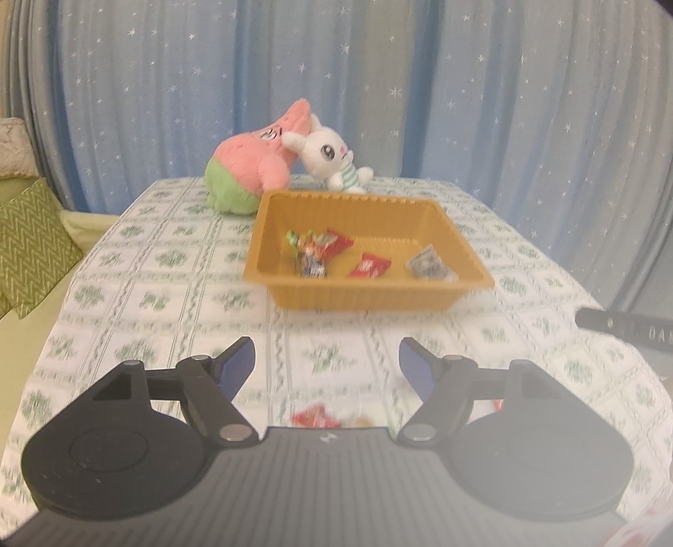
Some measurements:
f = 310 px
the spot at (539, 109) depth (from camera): 67 cm
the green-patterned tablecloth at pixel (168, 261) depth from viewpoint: 40 cm
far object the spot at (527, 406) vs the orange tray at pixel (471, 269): The orange tray at pixel (471, 269)
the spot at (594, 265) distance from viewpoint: 93 cm
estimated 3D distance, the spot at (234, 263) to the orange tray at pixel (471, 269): 30 cm
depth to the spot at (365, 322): 34 cm
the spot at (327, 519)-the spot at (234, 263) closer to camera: The spot at (327, 519)
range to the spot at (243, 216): 52 cm
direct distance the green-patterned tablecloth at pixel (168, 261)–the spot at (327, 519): 42 cm
